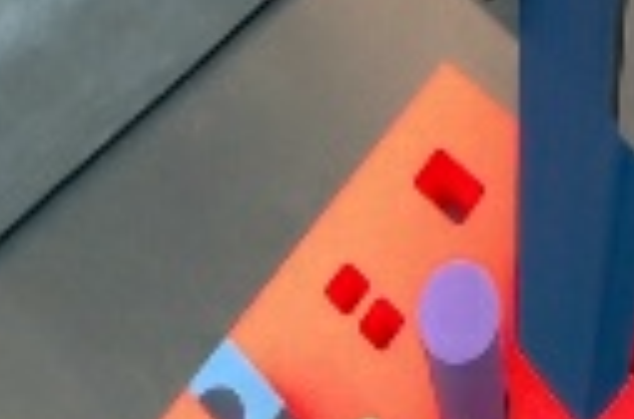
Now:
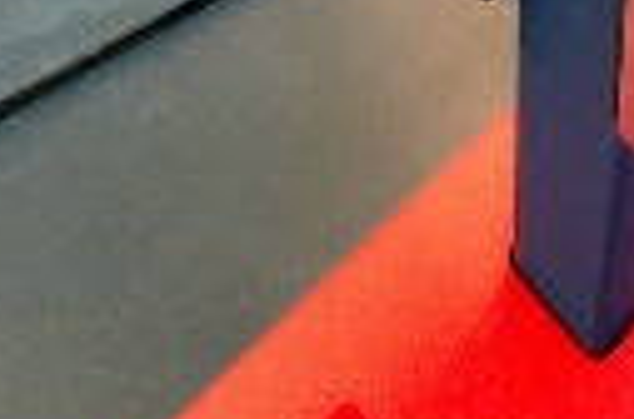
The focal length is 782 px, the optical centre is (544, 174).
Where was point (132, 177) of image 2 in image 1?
[200, 165]
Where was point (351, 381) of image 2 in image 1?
[343, 252]
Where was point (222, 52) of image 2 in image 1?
[237, 79]
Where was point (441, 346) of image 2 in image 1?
[382, 230]
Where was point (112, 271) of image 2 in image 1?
[202, 219]
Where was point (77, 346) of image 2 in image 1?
[192, 262]
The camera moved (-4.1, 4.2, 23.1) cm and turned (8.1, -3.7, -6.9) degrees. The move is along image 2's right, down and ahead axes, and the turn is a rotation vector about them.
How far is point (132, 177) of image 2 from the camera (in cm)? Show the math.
Match in image 1: (200, 165)
Lens distortion: small
Corrected for the turn = (200, 165) rotated by (-8.1, 3.7, 6.9) degrees = (254, 237)
Shift in x = 254 - 132 = 122 px
Pixels from centre = 254 - 544 = -290 px
Depth = (focal length * move right - pixels from centre * move ahead) / shift = (782 * (-4.1) - (-290) * 23.1) / 122 = (-3206.2 - (-6699)) / 122 = 3492.8 / 122 = 28.6 cm
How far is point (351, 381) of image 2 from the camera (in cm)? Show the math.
Match in image 1: (343, 252)
Lens distortion: small, but non-square pixels can throw off triangulation
Estimated depth ~ 19.6 cm
